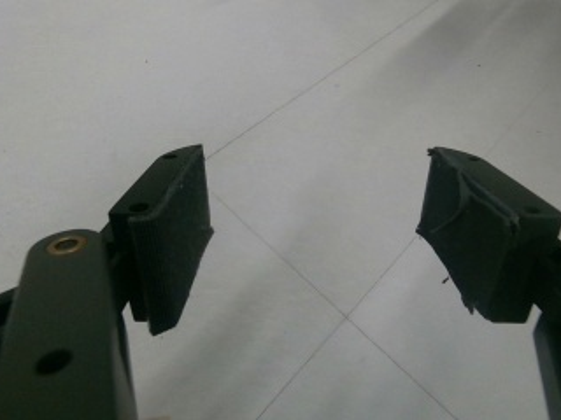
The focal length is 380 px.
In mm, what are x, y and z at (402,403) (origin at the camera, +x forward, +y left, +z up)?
(129, -42, -67)

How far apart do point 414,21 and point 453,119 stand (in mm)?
85

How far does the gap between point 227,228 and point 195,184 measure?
0.187 feet

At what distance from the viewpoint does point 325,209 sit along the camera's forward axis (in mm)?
167

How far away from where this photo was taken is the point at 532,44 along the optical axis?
23.9 cm

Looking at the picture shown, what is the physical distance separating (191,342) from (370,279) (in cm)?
7.2

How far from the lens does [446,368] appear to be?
136 mm

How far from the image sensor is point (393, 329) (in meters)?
0.142

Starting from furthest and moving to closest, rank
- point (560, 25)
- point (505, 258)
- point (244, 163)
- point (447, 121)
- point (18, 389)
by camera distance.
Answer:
point (560, 25)
point (447, 121)
point (244, 163)
point (505, 258)
point (18, 389)

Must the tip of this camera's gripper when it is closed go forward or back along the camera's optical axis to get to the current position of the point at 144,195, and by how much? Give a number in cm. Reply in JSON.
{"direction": "back", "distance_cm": 2.3}

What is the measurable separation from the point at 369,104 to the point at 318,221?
79mm

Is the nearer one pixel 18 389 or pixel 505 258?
pixel 18 389

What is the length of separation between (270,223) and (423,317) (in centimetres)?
7.1

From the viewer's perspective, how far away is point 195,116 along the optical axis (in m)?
0.190

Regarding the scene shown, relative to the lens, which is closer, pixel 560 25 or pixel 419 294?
pixel 419 294

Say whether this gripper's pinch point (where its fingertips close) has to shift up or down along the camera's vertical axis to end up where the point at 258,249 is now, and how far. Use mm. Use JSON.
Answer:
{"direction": "down", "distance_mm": 21}

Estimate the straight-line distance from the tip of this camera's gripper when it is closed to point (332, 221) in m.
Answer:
0.059

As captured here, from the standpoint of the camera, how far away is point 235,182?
171mm

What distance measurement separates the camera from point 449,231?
9.9cm

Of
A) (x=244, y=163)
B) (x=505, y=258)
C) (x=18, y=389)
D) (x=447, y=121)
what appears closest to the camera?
(x=18, y=389)

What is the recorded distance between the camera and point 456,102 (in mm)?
207

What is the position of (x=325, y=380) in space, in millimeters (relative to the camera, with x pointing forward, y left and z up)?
(132, -16, -59)

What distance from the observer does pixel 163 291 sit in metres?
0.084

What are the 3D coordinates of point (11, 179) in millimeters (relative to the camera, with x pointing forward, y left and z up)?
(165, 115, 13)

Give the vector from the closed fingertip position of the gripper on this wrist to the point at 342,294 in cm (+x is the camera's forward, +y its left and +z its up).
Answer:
(4.0, -1.7, -3.8)

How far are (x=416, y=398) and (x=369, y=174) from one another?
0.096 m

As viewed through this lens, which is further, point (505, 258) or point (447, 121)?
point (447, 121)
